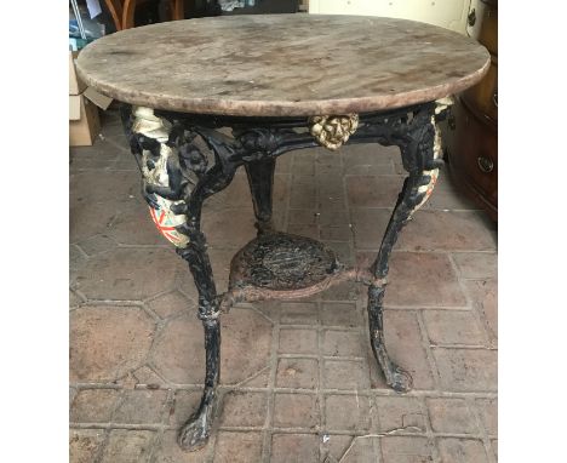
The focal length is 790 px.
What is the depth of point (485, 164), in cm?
199.8
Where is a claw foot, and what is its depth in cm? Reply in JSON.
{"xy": [196, 429], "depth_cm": 144.1}
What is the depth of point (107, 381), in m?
1.568
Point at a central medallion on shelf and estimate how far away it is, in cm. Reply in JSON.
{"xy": [282, 263], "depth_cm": 158.6}
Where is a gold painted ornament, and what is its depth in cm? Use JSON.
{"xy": [333, 130], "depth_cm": 114.1}
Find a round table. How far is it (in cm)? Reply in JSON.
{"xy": [265, 120], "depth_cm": 116.4}
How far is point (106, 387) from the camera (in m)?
1.554
